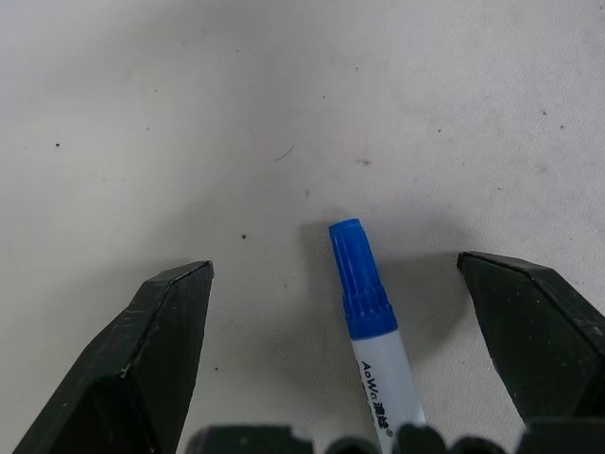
blue-capped marker pixel: (364, 304)
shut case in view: no
